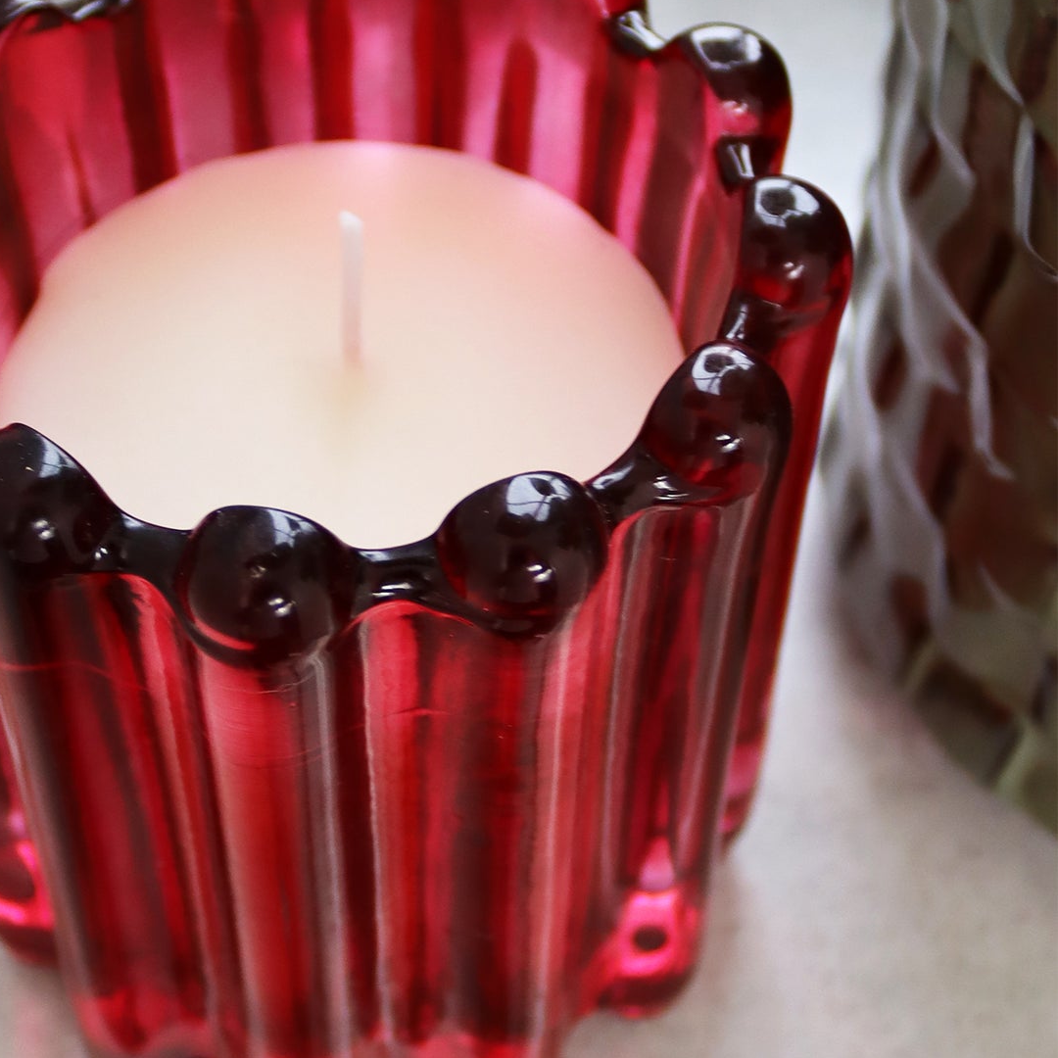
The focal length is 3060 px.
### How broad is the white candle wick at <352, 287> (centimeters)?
Maybe 0.2 cm.

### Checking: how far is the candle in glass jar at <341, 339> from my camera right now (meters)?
I'd say 0.285 m.

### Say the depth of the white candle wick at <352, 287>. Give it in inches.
Around 10.8 in.

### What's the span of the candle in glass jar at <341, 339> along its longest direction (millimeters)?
Looks like 62 mm.

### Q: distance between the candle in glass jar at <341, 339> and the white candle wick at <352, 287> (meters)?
Roughly 0.011 m in a straight line.

